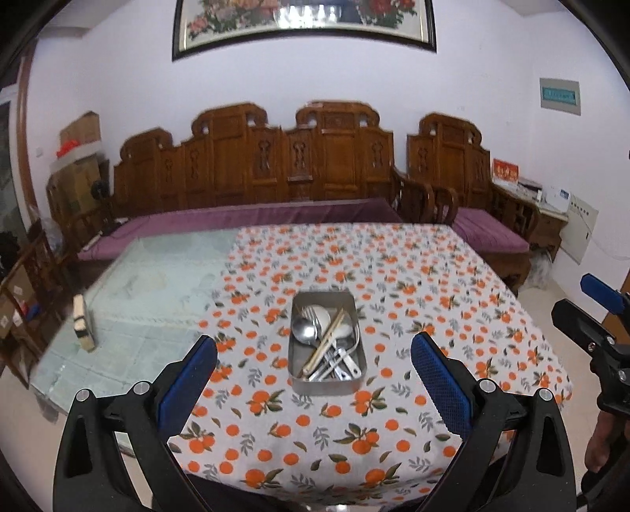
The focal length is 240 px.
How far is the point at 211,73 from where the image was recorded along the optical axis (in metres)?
1.11

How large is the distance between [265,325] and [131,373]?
32.3cm

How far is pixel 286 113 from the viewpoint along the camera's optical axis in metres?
1.30

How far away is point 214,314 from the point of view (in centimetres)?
51.1

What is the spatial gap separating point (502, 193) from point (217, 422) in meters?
1.89

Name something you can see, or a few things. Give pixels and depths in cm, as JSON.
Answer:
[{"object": "spoon", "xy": [304, 329], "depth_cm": 42.7}, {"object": "orange-print tablecloth", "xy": [414, 276], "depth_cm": 62.3}, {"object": "metal tray", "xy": [356, 384], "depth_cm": 34.2}]

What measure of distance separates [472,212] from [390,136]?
2.458 ft

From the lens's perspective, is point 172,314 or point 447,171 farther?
point 447,171

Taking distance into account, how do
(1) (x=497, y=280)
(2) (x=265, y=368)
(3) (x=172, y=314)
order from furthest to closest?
(1) (x=497, y=280) → (3) (x=172, y=314) → (2) (x=265, y=368)

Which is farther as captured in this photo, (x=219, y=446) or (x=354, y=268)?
(x=354, y=268)

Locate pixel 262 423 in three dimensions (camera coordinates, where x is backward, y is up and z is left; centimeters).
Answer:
(-31.1, -23.9, 8.0)

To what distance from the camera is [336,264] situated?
676 millimetres

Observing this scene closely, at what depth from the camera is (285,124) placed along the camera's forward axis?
133.7cm

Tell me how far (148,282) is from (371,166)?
1355 millimetres

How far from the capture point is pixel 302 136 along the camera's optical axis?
4.407 ft

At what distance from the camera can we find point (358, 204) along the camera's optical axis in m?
1.39

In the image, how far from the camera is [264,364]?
0.41 m

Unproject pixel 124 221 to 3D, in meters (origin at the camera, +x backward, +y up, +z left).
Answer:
(-1.393, 0.349, 1.439)
